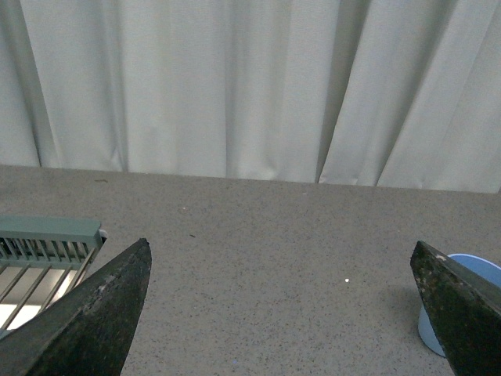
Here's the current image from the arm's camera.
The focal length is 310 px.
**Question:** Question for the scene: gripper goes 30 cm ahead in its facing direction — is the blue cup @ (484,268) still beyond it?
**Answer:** no

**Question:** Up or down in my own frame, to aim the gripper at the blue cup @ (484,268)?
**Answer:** down

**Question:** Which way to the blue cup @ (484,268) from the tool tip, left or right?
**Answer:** right

